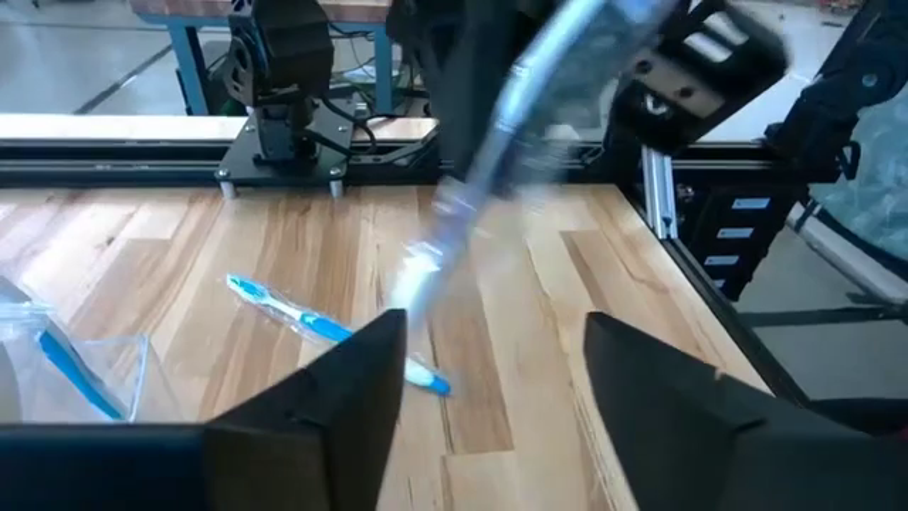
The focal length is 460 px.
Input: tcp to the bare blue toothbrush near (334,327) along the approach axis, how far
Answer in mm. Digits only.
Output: 189
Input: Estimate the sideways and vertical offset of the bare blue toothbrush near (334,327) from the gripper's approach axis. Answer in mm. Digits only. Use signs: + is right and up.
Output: (-97, -99)
